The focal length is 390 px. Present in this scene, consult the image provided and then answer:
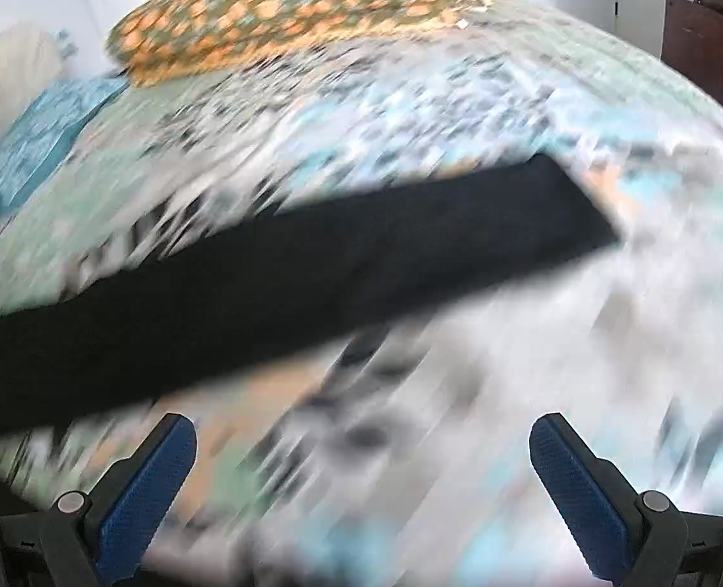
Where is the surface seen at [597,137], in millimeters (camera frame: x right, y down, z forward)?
(266, -178, 365)

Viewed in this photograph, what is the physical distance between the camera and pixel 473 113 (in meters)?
0.44

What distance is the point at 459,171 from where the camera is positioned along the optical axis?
0.36 meters

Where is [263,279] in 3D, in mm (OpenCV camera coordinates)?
(-80, -12, 319)

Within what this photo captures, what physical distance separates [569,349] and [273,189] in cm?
32.6

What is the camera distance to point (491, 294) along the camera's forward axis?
0.26 m

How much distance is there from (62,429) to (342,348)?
0.26m

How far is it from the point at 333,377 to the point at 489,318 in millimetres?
108

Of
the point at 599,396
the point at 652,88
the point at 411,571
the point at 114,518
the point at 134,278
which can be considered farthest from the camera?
the point at 652,88

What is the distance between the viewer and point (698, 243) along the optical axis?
0.806ft

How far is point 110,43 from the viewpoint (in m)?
0.74

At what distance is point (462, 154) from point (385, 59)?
0.38m

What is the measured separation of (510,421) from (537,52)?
65.7 centimetres

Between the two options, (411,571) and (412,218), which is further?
(412,218)

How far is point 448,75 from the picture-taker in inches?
20.88

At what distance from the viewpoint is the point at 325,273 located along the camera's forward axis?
1.007ft

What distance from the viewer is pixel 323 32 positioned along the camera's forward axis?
0.80 meters

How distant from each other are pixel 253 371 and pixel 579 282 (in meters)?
0.24

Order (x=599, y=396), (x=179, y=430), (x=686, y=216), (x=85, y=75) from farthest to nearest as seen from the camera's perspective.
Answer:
1. (x=85, y=75)
2. (x=686, y=216)
3. (x=599, y=396)
4. (x=179, y=430)

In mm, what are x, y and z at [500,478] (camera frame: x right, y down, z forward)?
(72, 96, 181)

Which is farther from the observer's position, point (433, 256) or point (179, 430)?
point (433, 256)

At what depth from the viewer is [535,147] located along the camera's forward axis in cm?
36.8

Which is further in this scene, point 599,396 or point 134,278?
point 134,278
